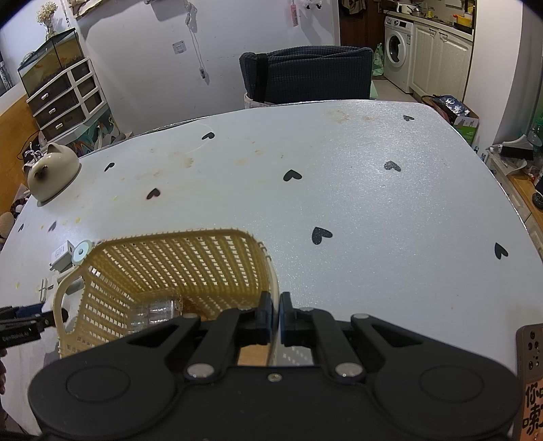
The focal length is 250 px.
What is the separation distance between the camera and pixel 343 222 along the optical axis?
0.306 m

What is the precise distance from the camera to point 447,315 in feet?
0.703

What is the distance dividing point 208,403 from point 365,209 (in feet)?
1.003

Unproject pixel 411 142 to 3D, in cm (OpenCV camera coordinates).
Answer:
(24.5, -17.0, 39.1)

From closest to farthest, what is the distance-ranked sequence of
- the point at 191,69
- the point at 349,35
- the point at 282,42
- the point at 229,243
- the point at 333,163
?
1. the point at 229,243
2. the point at 333,163
3. the point at 282,42
4. the point at 191,69
5. the point at 349,35

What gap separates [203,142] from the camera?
1.522 ft

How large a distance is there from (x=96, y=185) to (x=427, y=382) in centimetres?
61.2

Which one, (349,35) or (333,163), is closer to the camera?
(333,163)

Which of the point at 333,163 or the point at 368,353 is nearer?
the point at 368,353

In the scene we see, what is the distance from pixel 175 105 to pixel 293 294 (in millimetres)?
1170

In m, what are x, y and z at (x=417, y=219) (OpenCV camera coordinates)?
(0.182, -0.021, 0.291)

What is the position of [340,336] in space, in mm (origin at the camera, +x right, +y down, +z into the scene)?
(19, 31, 71)

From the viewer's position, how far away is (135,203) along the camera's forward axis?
38.6cm

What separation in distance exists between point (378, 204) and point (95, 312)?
347mm

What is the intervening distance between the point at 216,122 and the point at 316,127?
0.732ft

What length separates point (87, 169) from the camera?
51.0 centimetres

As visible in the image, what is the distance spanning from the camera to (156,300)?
0.227m

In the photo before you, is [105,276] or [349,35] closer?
[105,276]

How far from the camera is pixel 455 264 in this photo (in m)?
0.246

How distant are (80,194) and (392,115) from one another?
28.13 inches

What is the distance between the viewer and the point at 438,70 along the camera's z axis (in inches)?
55.17

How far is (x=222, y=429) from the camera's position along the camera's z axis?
38mm

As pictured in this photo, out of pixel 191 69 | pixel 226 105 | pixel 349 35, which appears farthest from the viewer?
pixel 349 35
